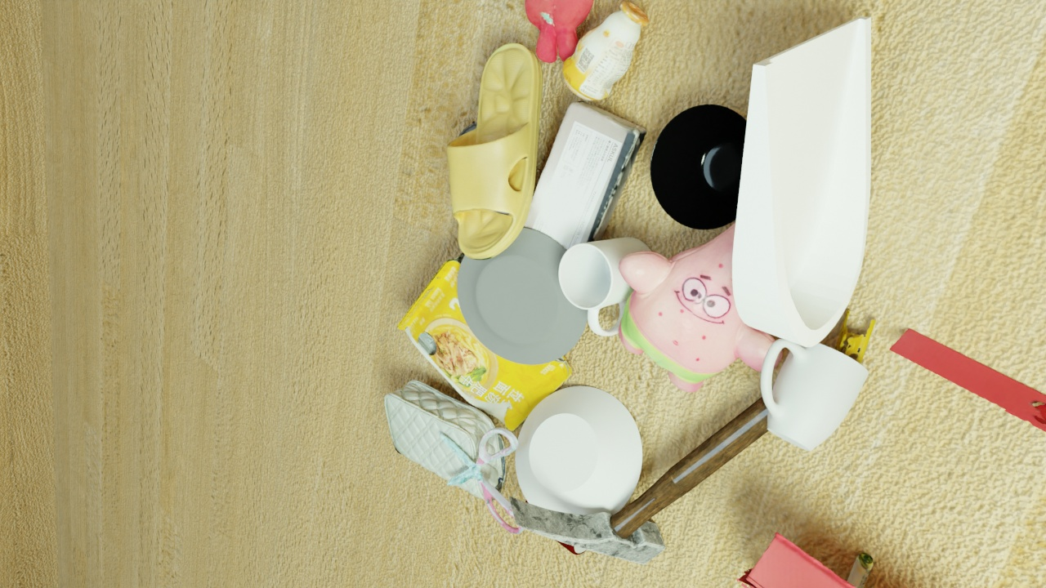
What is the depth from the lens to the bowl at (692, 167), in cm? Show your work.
Edges: (699, 105), (699, 230)
Real size parallel to the image plane ≈ 12.9 cm
Size in pixels = 230 - 105 = 125 px
Focal length ≈ 750 px
Distance from the camera = focal length * real size / size in pixels = 750 * 12.9 / 125 = 77.4 cm
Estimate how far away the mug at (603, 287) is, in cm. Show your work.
Edges: (604, 239), (603, 336)
Real size parallel to the image plane ≈ 11.1 cm
Size in pixels = sqrt((604 - 603)^2 + (336 - 239)^2) = 97 px
Distance from the camera = focal length * real size / size in pixels = 750 * 11.1 / 97 = 85.8 cm
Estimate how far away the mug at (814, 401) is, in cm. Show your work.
Edges: (827, 346), (781, 438)
Real size parallel to the image plane ≈ 9.7 cm
Size in pixels = sqrt((827 - 781)^2 + (438 - 346)^2) = 103 px
Distance from the camera = focal length * real size / size in pixels = 750 * 9.7 / 103 = 70.6 cm
